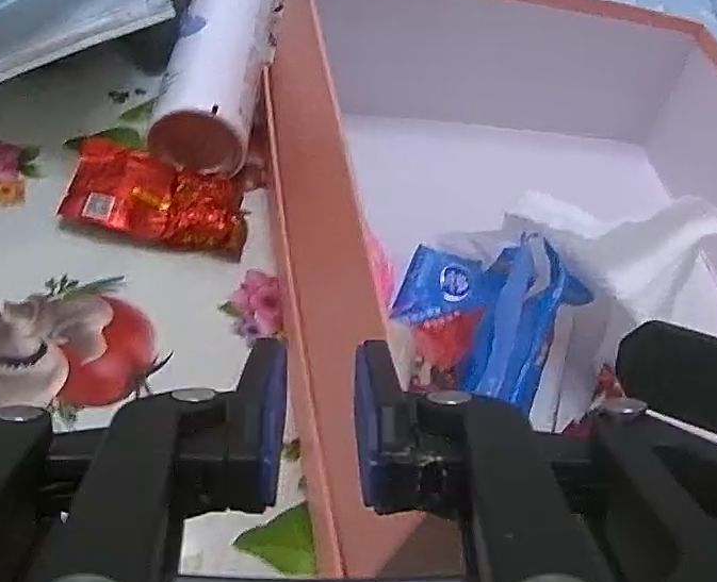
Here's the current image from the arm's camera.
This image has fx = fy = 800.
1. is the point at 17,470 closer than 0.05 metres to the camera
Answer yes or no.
no
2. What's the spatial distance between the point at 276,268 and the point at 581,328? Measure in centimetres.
About 17.8 centimetres apart.
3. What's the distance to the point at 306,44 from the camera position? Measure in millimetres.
398 millimetres from the camera.
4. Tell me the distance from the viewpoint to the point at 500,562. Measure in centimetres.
The depth is 6.7 centimetres.
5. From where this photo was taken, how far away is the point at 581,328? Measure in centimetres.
Depth: 45.2 centimetres.
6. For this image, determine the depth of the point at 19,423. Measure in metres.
Depth: 0.094 metres.
